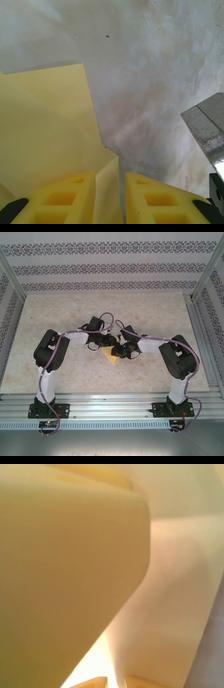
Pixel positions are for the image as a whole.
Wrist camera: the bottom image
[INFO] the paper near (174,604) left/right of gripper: right
